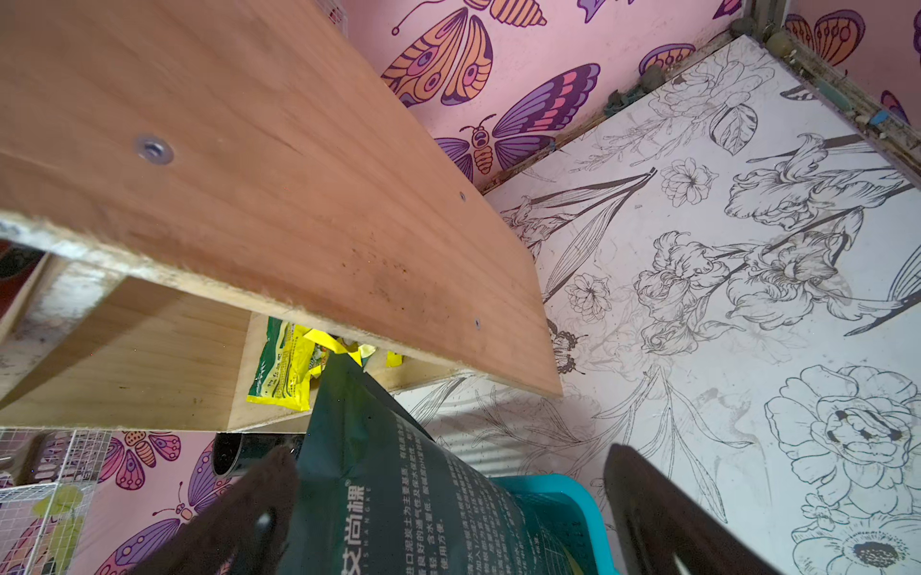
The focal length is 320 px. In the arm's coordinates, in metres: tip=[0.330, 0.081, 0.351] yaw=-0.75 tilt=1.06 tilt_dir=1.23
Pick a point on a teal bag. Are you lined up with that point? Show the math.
Teal bag: at (481, 534)
Spot straight below the gripper: (636, 460)
Error right in the image ≈ -0.055 m
Error up in the image ≈ -0.035 m
Image right, in the arm's axes = (cos(yaw), sin(yaw)) = (cos(-0.75), sin(-0.75)) = (0.732, -0.682)
Image up, in the arm's axes = (-sin(yaw), cos(yaw)) = (0.682, 0.732)
Move = error right × image right + error up × image up = -0.055 × (0.732, -0.682) + (-0.035) × (0.682, 0.732) = (-0.064, 0.012) m
Goal = tip + move = (0.330, 0.081) + (-0.064, 0.012) = (0.266, 0.093) m
Length of the move = √((-0.064)² + 0.012²) = 0.065 m
Lined up (within 0.02 m)? 0.065 ≥ 0.02, so no
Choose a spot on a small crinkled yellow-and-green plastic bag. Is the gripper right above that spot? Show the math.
Small crinkled yellow-and-green plastic bag: at (295, 350)
Spot straight below the gripper: (636, 460)
Error right in the image ≈ -0.252 m
Error up in the image ≈ 0.089 m
Image right, in the arm's axes = (cos(yaw), sin(yaw)) = (cos(-0.75), sin(-0.75)) = (0.732, -0.682)
Image up, in the arm's axes = (-sin(yaw), cos(yaw)) = (0.682, 0.732)
Move = error right × image right + error up × image up = -0.252 × (0.732, -0.682) + 0.089 × (0.682, 0.732) = (-0.124, 0.237) m
Goal = tip + move = (0.330, 0.081) + (-0.124, 0.237) = (0.206, 0.318) m
Length of the move = √((-0.124)² + 0.237²) = 0.267 m
Lined up (within 0.02 m)? 0.267 ≥ 0.02, so no
